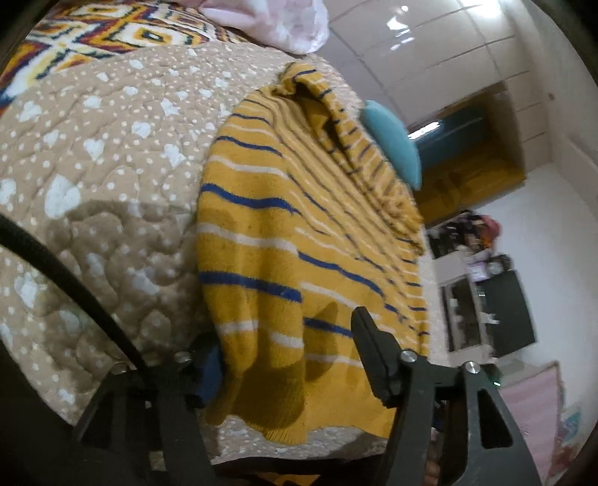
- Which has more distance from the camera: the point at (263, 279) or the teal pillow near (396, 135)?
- The teal pillow near (396, 135)
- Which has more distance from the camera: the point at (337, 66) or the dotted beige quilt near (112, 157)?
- The point at (337, 66)
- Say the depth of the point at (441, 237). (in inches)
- 87.8 in
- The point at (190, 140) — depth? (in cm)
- 11.8 cm
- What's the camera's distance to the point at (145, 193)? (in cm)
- 8.4 cm
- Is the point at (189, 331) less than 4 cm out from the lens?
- No
